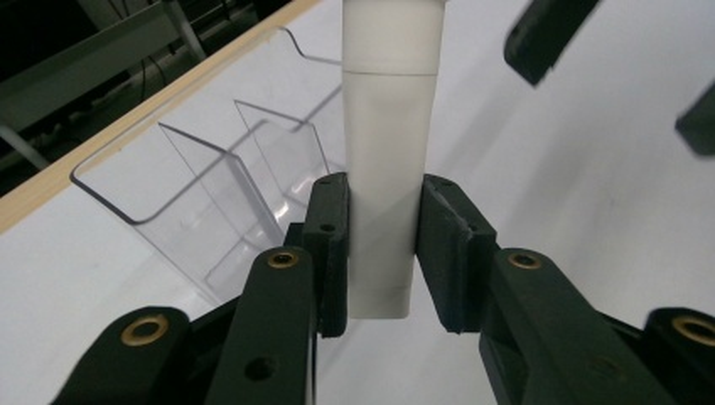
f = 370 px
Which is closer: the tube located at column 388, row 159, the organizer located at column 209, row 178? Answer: the tube
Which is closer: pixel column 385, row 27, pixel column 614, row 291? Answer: pixel column 385, row 27
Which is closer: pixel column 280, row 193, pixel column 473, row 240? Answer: pixel column 473, row 240
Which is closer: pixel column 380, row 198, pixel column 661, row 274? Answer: pixel column 380, row 198
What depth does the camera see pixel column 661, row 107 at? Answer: 25.6 centimeters
